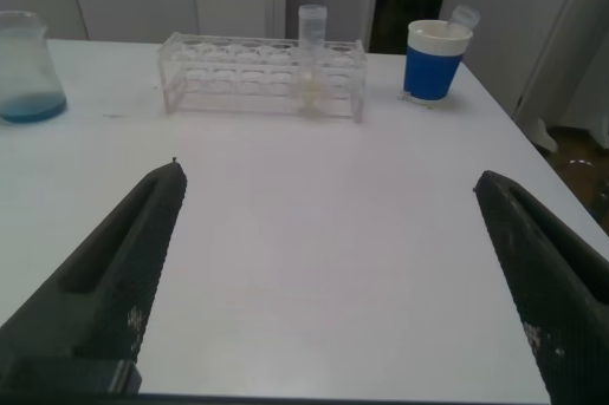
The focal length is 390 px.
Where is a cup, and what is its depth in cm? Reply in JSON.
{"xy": [439, 43], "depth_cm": 45.3}
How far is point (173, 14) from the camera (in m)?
1.30
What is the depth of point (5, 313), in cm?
24.9
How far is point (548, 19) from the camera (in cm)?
133.2
